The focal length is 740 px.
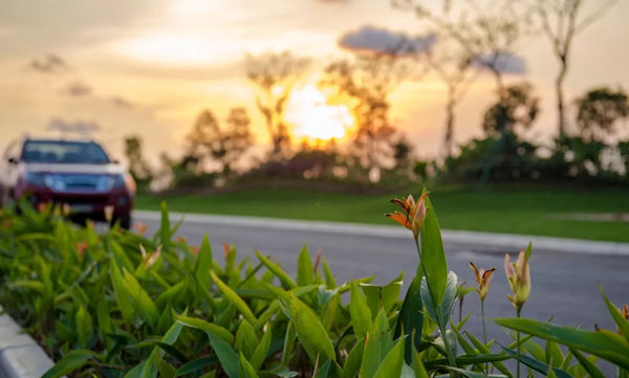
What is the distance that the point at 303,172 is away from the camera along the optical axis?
39250mm

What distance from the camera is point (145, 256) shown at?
3756 millimetres

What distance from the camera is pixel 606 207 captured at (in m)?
23.9

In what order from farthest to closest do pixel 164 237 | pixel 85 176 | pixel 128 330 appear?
1. pixel 85 176
2. pixel 164 237
3. pixel 128 330

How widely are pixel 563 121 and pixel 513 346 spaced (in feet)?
122

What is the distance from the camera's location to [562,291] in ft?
28.5

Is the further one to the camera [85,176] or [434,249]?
[85,176]

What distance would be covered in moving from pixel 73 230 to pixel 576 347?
5939 millimetres

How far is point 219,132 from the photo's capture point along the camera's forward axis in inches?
2562

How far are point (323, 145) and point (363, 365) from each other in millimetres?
43987

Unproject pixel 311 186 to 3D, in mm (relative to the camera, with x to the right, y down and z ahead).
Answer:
(-127, -102, 35719)

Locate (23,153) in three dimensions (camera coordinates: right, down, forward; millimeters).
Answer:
(-5892, -722, 14906)

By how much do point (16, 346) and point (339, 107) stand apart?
46.6 metres

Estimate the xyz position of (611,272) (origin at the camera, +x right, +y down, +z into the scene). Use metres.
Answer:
(4.18, 1.18, 10.35)

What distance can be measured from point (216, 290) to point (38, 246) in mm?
2994

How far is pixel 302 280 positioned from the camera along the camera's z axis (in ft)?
13.2

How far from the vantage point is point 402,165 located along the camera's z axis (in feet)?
132

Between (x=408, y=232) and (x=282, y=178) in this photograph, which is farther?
(x=282, y=178)

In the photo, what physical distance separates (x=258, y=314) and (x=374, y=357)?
206 centimetres

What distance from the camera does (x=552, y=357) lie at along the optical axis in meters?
2.83

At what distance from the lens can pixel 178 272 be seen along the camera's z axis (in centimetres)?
453

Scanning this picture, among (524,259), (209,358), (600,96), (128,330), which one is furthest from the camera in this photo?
(600,96)

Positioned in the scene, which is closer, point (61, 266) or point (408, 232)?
point (61, 266)
